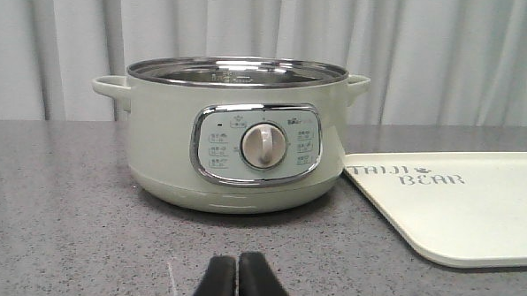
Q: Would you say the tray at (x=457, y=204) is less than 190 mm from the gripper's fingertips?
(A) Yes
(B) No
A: B
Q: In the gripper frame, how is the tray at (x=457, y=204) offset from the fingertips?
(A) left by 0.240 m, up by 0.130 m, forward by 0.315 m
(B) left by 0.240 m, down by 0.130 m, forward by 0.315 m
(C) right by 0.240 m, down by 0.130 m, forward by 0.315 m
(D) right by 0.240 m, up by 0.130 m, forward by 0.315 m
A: C
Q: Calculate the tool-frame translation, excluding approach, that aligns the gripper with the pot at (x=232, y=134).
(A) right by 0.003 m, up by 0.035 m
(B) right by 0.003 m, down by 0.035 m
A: B
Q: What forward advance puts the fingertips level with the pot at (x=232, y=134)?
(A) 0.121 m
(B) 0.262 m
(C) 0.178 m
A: B
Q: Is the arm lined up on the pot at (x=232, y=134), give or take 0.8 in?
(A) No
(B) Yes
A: A
